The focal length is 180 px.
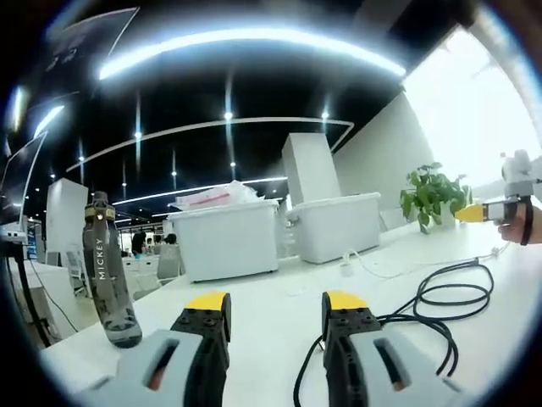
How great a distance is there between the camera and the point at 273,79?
2.081m

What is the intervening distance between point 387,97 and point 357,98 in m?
0.597

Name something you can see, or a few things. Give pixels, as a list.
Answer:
- green potted plant (432, 194)
- dark bottle (107, 271)
- black cable (440, 297)
- thin white cord (386, 277)

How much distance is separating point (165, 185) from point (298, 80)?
4.296m

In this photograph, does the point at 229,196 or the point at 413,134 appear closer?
the point at 229,196

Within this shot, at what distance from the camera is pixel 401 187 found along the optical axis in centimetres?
241.0

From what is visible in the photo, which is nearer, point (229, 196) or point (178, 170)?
point (229, 196)

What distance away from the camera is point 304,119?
9.584 ft

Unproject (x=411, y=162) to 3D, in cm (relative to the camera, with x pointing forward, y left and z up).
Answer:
(214.0, -207.3, 68.6)

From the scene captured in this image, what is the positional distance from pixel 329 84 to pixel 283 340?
9.798 ft

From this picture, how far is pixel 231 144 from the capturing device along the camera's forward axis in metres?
3.595

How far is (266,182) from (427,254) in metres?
5.152

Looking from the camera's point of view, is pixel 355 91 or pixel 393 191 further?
pixel 393 191

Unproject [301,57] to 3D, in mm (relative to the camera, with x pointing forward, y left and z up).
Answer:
(1713, -320, 1947)

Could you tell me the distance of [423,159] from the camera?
188.2cm

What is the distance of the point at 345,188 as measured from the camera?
409.3 cm

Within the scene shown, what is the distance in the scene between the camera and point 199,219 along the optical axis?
61.3cm

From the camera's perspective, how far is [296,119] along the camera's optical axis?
2880mm
